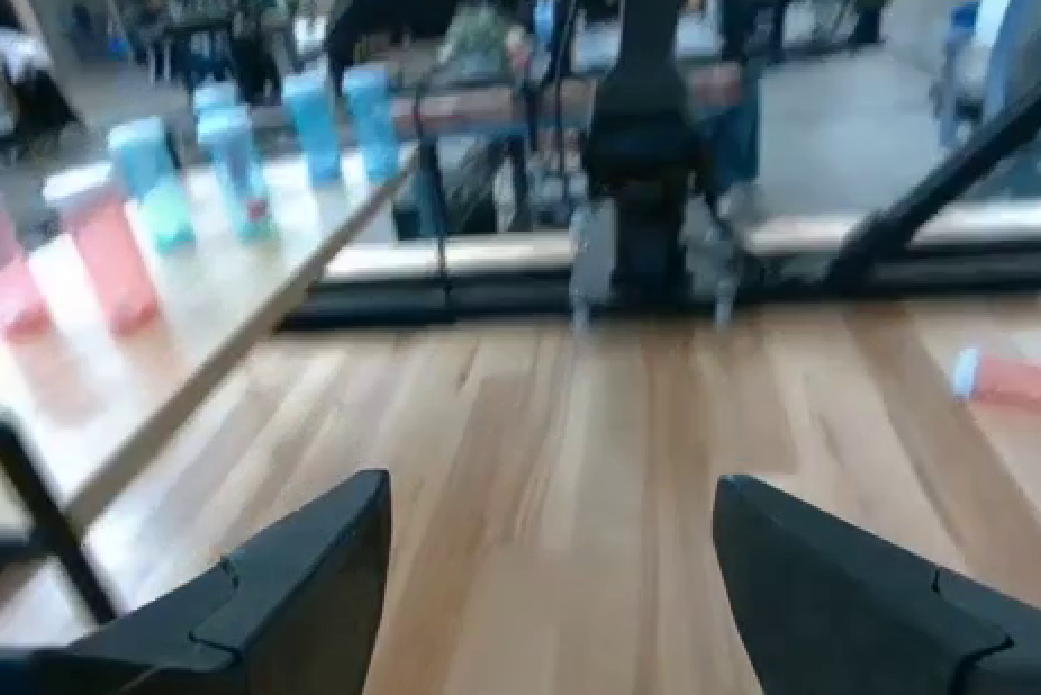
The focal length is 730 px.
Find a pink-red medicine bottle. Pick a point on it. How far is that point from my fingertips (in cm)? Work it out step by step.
Where the fingertips would meet: pixel (569, 509), depth ≈ 11.0 cm
Pink-red medicine bottle: pixel (79, 192), depth ≈ 27.7 cm
Ahead = object depth - fingertip depth = 27.7 - 11.0 = 16.7 cm
Right of the fingertips ≈ -17.2 cm
Down from the fingertips ≈ -9.2 cm
Total distance = sqrt(ahead^2 + right^2 + down^2) = sqrt(16.7^2 + (-17.2)^2 + (-9.2)^2) = 25.7 cm
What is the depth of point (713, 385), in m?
0.47
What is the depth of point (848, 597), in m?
0.07
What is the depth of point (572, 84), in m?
1.46
